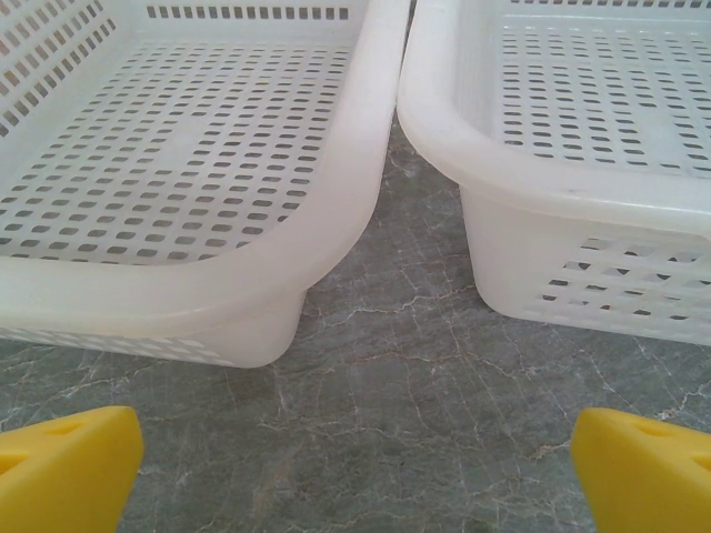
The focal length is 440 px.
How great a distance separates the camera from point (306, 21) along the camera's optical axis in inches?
13.03

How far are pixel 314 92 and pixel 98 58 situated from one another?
171 mm

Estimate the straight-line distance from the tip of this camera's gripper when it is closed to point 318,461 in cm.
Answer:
7.0

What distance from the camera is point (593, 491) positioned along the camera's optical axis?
0.09m

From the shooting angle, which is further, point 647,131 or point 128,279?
point 647,131

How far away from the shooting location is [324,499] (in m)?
0.15

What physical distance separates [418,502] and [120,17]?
0.40 metres

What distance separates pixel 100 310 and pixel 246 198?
0.541ft

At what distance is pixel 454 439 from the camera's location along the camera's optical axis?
0.16 m

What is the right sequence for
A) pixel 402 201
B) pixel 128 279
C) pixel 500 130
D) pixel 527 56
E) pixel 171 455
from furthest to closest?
pixel 527 56 → pixel 500 130 → pixel 402 201 → pixel 171 455 → pixel 128 279

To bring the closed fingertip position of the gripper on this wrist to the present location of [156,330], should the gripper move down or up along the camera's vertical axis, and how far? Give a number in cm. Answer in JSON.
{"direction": "up", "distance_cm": 2.4}

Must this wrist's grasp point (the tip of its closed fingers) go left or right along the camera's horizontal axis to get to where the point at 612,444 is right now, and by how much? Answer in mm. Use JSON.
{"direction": "right", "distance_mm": 48}

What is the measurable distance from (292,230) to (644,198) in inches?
2.55

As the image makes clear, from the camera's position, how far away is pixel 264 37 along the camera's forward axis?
13.34 inches

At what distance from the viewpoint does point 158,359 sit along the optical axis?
0.592 feet

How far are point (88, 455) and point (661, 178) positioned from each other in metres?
0.12

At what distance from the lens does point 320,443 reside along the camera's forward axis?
15.7 cm

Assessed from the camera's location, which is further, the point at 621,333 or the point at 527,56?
the point at 527,56

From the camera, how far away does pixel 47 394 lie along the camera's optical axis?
0.17 metres

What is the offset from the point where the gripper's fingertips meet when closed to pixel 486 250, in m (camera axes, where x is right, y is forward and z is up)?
(0.042, 0.046, 0.040)

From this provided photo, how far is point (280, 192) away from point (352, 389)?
0.11 meters

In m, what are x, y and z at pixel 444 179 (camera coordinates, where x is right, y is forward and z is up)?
(0.052, 0.239, 0.048)

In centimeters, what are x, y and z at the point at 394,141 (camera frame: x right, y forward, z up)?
(2.7, 26.2, 7.6)

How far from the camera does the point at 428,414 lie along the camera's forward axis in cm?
16.2

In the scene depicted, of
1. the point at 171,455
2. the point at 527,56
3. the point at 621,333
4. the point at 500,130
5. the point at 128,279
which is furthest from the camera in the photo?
the point at 527,56

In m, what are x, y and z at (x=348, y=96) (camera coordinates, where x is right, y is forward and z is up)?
(0.000, 0.105, 0.041)

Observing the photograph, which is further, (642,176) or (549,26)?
(549,26)
